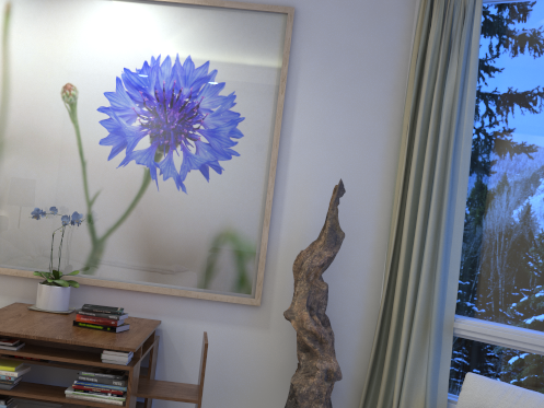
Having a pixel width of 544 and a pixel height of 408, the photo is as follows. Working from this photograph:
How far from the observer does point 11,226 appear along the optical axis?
4.76 m

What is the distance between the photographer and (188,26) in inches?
187

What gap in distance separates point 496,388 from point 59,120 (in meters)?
2.47

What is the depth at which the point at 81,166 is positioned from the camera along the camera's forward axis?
4.76m

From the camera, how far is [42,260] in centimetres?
476

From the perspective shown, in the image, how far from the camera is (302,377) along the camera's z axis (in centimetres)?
451

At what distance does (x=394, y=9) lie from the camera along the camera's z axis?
476 cm

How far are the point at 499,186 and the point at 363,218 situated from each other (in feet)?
2.18

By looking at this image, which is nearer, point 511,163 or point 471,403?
point 471,403

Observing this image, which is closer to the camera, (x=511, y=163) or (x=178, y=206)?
(x=511, y=163)

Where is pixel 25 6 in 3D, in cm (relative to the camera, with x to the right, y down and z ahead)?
(-123, -99, 475)

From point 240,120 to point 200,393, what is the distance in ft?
4.48

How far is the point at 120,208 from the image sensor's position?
187 inches

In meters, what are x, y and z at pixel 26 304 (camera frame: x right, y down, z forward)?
(-1.22, 0.50, 4.72)

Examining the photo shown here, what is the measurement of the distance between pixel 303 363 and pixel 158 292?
793 mm

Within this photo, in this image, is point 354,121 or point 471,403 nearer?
point 471,403

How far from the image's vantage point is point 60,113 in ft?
15.6

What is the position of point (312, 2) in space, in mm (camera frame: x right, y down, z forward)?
(193, -978, 4760)

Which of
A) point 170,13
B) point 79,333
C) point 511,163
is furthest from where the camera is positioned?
point 170,13

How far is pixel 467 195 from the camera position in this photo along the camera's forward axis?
457cm

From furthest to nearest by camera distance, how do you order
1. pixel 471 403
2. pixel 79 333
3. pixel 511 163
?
pixel 511 163
pixel 79 333
pixel 471 403

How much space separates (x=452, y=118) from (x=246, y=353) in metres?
1.49

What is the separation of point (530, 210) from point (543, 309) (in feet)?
1.41
